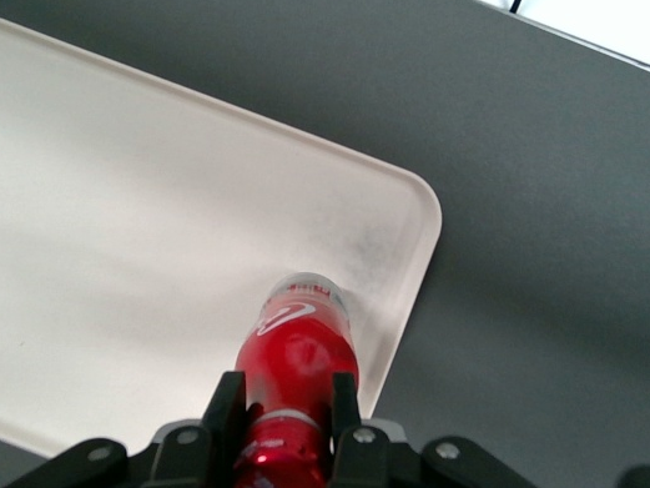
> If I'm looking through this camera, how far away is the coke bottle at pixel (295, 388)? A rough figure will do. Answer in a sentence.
From the viewpoint of this photo, the coke bottle at pixel (295, 388) is 5 in away.
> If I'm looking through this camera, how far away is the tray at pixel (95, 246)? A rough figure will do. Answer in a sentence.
From the viewpoint of this photo, the tray at pixel (95, 246) is 13 in away.
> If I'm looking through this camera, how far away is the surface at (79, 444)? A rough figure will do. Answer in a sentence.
From the viewpoint of this photo, the surface at (79, 444) is 4 in away.
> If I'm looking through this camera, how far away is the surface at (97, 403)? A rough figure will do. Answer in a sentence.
From the viewpoint of this photo, the surface at (97, 403) is 13 in away.
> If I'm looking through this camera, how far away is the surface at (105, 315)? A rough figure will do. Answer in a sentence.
From the viewpoint of this photo, the surface at (105, 315) is 13 in away.
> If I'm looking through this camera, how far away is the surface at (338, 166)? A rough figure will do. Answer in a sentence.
From the viewpoint of this photo, the surface at (338, 166) is 13 in away.
